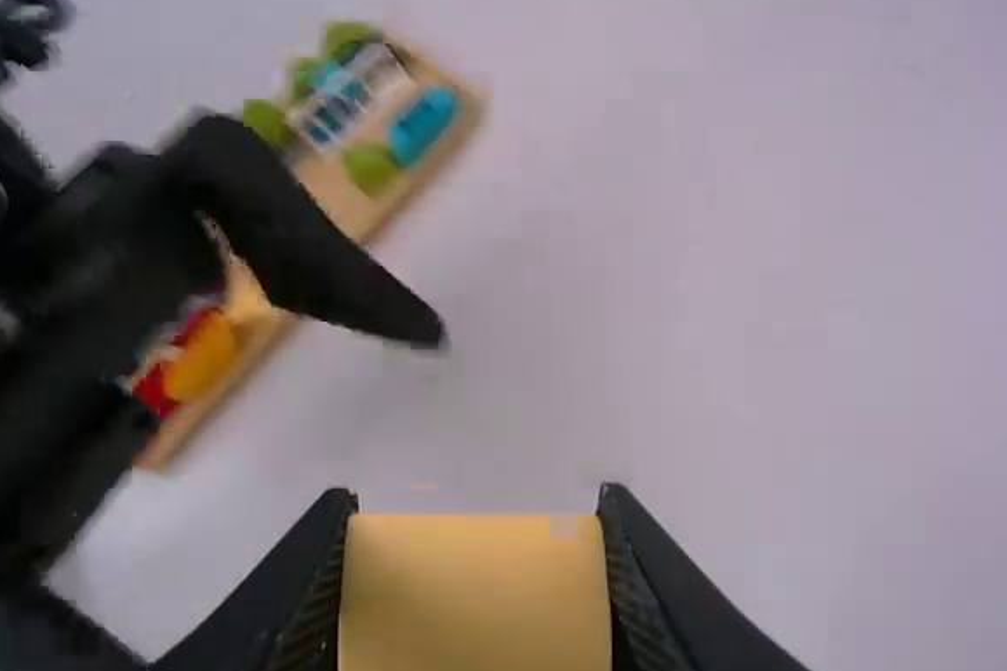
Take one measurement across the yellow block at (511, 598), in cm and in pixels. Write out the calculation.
Real size: about 3.1 cm
Edge pixels: (343, 598), (607, 598)
Size in the image = 607 - 343 = 264 px
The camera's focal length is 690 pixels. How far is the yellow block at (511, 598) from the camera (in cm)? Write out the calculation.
Distance = focal length * real size / size in the image = 690 * 3.1 / 264 = 8.1 cm
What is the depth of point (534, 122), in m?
0.477
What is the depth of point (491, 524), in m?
0.082
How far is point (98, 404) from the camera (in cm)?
17.5
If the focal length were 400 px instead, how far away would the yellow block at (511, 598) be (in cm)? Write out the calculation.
Distance = focal length * real size / size in the image = 400 * 3.1 / 264 = 4.7 cm
